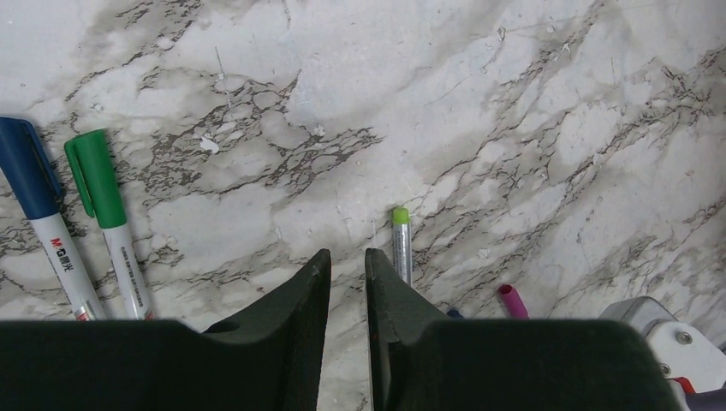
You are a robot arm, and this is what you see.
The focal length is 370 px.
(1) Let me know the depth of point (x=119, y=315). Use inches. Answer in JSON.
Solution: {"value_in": 7.1}
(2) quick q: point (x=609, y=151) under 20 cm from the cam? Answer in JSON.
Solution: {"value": false}
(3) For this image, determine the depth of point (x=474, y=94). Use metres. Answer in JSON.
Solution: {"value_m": 0.231}
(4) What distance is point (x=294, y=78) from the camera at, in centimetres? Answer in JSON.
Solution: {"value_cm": 18.7}
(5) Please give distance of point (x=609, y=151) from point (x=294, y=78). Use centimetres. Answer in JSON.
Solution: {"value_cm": 25.6}
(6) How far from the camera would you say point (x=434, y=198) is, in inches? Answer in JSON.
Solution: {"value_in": 9.4}
